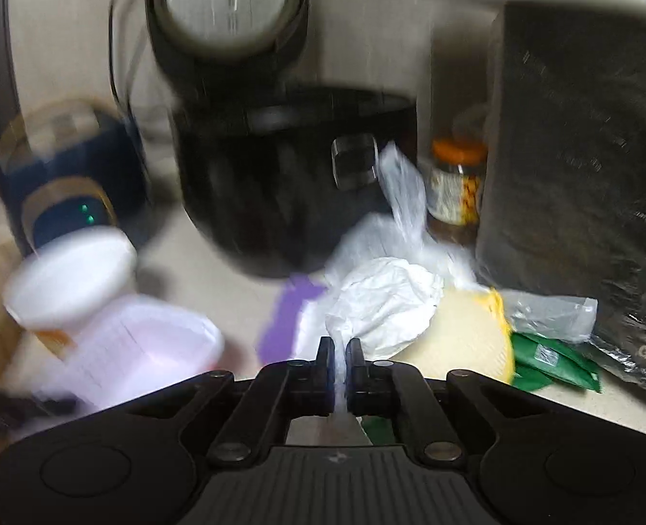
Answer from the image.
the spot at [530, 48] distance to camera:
189 millimeters
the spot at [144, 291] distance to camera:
367 millimeters
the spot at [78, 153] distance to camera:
320 millimeters
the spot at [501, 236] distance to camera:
286 millimeters
